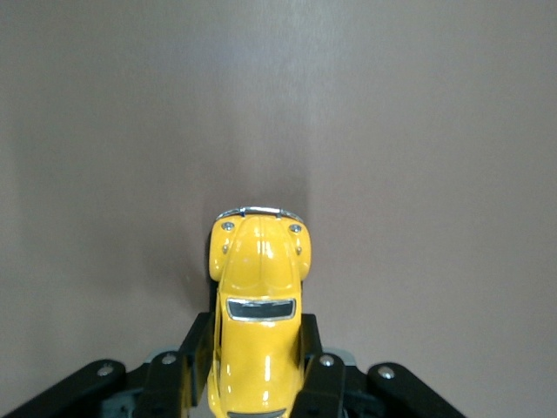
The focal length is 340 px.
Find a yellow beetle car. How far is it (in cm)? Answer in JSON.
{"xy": [259, 250], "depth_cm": 13.6}
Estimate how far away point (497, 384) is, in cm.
19.7
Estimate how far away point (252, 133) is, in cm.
16.4
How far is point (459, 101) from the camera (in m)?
0.178
